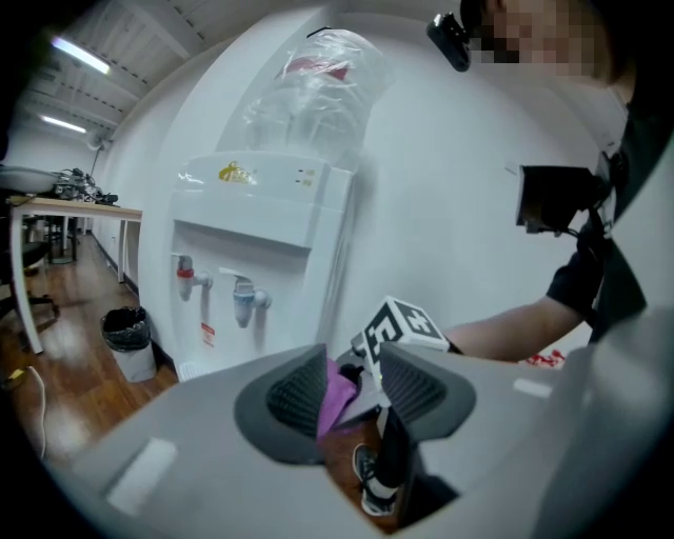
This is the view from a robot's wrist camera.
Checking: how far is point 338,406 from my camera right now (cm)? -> 14.6 centimetres
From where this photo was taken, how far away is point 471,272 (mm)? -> 550 millimetres
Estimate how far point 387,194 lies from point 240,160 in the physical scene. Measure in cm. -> 51.5 centimetres
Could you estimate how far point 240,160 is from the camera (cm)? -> 14.7 centimetres
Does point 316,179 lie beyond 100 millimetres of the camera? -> yes
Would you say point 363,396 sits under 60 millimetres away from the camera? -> no
